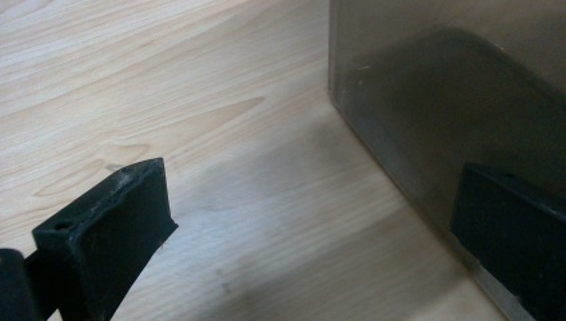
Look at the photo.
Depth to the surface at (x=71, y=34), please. 21.1 cm or so.
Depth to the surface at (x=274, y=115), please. 17.2 cm or so.
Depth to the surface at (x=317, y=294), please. 12.6 cm or so.
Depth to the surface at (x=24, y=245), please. 13.9 cm or so.
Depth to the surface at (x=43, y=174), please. 15.7 cm or so.
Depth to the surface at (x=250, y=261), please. 13.3 cm or so.
